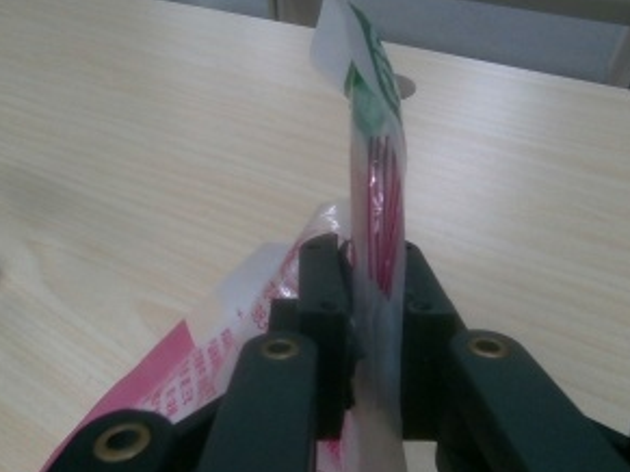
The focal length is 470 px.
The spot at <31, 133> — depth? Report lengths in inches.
Looks like 13.2 inches.

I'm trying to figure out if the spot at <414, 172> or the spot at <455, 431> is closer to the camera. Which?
The spot at <455, 431> is closer.

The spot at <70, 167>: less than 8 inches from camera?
No.

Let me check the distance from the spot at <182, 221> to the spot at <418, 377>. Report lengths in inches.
About 8.4 inches.

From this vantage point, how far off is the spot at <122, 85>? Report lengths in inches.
Close to 15.2 inches.

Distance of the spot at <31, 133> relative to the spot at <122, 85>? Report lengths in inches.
~3.3 inches

